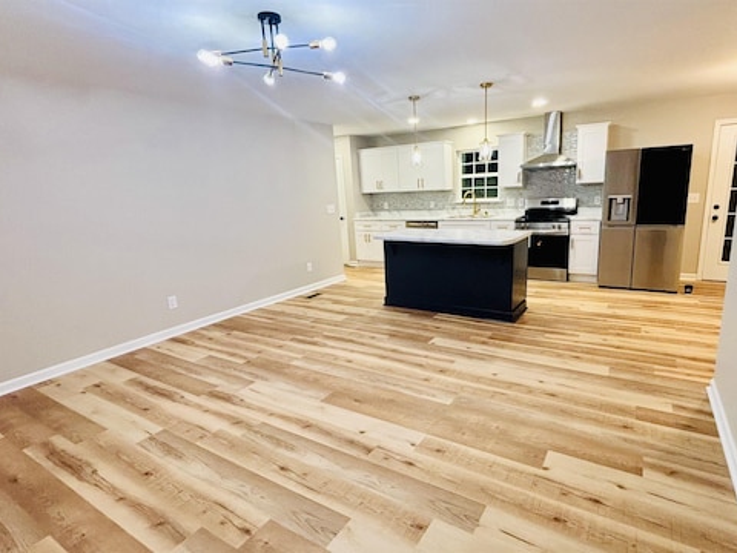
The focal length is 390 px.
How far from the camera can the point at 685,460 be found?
176cm

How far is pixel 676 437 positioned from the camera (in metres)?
1.93

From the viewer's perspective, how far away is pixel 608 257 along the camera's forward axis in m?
4.81

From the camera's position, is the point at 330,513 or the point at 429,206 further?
the point at 429,206

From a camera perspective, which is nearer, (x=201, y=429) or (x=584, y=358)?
(x=201, y=429)

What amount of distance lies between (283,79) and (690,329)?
4.34m

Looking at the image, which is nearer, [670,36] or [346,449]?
[346,449]

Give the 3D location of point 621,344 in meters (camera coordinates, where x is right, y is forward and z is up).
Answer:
(2.14, 3.09, -0.58)

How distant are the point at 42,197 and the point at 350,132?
4527 mm

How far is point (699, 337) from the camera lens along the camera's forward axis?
10.3ft

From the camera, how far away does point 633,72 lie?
344cm

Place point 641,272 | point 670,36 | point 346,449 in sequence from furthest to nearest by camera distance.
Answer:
point 641,272, point 670,36, point 346,449

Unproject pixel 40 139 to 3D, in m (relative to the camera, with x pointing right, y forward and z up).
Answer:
(-2.43, 3.18, 1.03)

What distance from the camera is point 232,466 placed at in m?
2.06

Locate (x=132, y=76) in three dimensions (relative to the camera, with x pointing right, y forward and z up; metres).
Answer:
(-1.82, 3.26, 1.57)

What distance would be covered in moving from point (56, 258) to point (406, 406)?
2974mm

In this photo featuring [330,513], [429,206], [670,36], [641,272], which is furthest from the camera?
[429,206]

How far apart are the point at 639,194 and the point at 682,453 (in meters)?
3.73

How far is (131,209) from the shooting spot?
12.3ft

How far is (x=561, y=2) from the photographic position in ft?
6.96

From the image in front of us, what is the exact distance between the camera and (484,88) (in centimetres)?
389

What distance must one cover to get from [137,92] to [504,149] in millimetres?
4644

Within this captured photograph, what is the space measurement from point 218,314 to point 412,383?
2.67 m
